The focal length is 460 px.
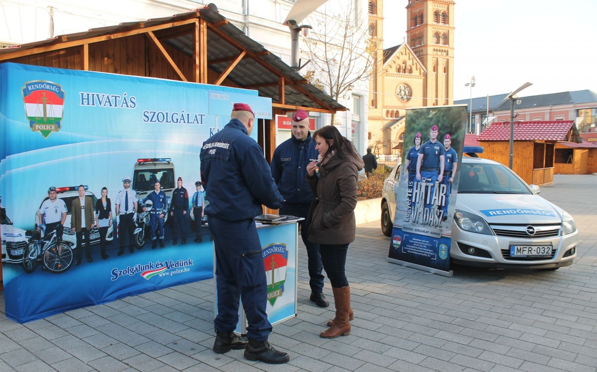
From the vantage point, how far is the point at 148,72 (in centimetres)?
850

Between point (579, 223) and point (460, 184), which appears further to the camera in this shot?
point (579, 223)

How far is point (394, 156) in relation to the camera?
71562 millimetres

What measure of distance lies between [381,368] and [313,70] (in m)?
11.7

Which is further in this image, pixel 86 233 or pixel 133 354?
pixel 86 233

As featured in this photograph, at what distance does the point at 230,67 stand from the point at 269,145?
2.58 meters

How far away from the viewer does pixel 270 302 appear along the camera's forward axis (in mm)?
4441

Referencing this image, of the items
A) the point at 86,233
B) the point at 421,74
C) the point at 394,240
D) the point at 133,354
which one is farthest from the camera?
the point at 421,74

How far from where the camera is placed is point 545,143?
82.9ft

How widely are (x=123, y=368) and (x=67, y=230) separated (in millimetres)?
1927

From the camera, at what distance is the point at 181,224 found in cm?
611

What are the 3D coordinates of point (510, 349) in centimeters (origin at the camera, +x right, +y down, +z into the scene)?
(191, 148, 416)

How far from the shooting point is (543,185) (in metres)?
24.5

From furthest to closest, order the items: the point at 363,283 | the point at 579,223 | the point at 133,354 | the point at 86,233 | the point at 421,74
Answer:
the point at 421,74
the point at 579,223
the point at 363,283
the point at 86,233
the point at 133,354

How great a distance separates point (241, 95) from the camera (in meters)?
6.83

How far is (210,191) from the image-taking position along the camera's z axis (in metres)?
3.90

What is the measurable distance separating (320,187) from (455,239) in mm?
2997

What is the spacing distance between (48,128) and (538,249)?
6.20 m

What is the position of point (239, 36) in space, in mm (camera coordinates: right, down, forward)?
(-958, -2412, 7457)

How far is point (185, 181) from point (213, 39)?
291 centimetres

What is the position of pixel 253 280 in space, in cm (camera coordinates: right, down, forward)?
(-37, 78, 385)

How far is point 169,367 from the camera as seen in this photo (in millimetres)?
3766

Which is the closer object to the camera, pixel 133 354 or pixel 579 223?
pixel 133 354
